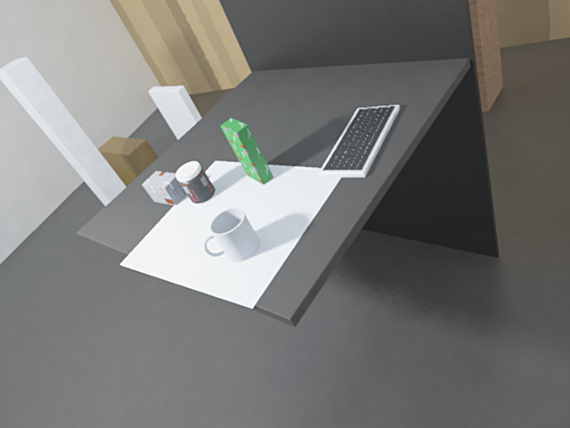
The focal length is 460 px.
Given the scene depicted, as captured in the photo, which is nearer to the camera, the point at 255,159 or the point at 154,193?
the point at 255,159

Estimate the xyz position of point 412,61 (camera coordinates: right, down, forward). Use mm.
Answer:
(416, -498, 1484)

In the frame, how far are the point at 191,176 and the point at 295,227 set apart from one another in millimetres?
361

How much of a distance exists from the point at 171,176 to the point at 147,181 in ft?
0.29

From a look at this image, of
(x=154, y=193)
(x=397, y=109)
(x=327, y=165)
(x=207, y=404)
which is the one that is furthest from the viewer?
(x=207, y=404)

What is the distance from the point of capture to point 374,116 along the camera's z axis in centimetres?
129.5

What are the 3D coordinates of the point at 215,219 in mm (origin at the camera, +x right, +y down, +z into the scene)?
(-164, 14, 1082)

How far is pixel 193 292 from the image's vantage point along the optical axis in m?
2.46

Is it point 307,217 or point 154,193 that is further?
point 154,193

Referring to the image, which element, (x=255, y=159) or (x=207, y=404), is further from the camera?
(x=207, y=404)

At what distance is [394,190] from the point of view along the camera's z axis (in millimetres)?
1979

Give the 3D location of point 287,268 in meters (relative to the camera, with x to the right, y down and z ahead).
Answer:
(0.005, 0.121, 1.003)

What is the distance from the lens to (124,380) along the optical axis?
2188mm

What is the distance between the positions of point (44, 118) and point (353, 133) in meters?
1.56

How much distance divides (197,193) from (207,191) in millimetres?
32

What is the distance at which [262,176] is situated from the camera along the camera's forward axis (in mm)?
1263

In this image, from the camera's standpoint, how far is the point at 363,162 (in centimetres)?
115.3

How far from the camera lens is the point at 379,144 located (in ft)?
3.93

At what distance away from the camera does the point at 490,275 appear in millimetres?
1862

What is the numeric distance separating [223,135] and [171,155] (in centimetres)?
20.6

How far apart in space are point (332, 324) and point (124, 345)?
112.9 cm

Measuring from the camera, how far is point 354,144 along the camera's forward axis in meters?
1.23

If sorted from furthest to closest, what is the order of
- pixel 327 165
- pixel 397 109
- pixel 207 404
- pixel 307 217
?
pixel 207 404 > pixel 397 109 > pixel 327 165 > pixel 307 217
